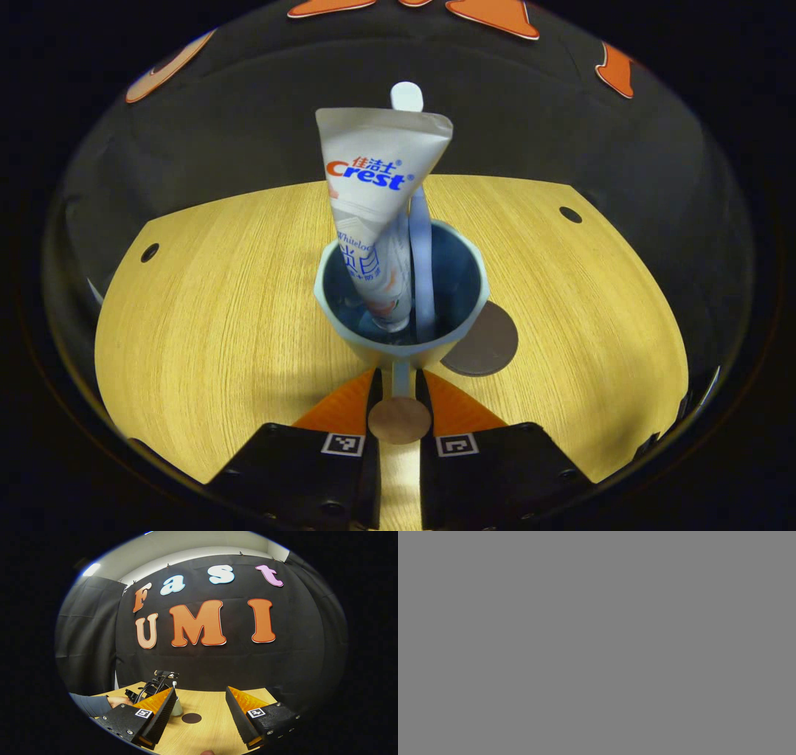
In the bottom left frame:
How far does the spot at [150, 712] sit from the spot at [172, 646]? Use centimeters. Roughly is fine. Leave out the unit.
58
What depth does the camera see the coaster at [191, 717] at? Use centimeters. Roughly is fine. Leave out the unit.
33
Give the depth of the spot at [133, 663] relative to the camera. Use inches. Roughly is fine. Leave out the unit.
30
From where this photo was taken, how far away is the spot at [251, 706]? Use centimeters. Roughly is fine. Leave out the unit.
8
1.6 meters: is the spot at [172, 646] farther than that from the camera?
Nope.
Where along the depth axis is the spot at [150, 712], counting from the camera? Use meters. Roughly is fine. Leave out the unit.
0.07
